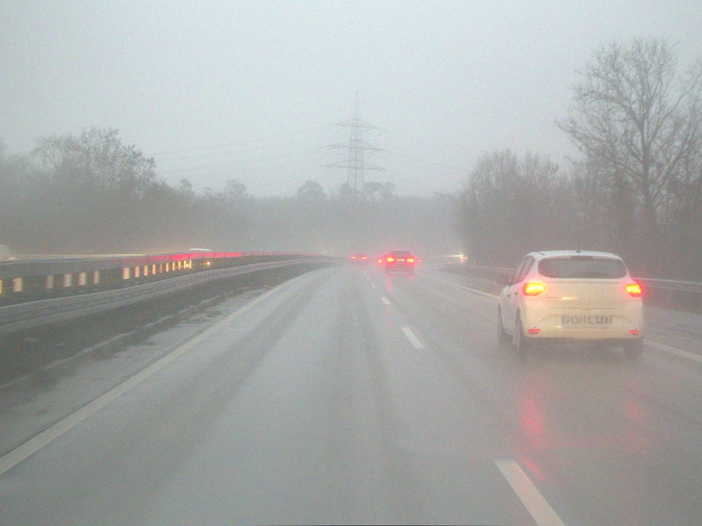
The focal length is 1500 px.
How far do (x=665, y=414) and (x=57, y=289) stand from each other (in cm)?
829

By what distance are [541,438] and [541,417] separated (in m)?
0.31

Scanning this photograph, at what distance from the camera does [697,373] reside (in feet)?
62.3

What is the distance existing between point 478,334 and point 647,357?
2.18 m

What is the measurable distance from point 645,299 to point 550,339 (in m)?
1.34

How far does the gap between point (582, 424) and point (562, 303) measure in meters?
1.57

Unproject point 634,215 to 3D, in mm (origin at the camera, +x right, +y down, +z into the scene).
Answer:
(3636, -610, 19238)

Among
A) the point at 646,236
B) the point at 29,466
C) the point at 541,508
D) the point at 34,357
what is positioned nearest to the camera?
the point at 541,508

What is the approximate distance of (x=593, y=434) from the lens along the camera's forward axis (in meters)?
19.3

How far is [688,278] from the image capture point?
19169 mm

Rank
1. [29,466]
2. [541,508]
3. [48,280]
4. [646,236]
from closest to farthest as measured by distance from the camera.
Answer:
[541,508] < [29,466] < [646,236] < [48,280]

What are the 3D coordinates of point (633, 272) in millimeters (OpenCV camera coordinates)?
(3650, 125, 19360)

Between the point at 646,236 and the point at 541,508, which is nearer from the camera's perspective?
the point at 541,508

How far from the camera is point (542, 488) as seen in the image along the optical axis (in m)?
9.46

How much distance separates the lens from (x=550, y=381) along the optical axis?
19.3 m

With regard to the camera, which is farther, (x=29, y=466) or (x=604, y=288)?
(x=604, y=288)

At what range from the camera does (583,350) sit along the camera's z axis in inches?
761

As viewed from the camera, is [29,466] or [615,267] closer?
[29,466]

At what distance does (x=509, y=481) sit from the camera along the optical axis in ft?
32.1

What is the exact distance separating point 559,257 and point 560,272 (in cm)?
27

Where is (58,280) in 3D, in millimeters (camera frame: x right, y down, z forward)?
(-4031, 236, 20737)

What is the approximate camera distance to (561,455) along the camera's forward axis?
63.5 ft

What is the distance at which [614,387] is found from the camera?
19329mm
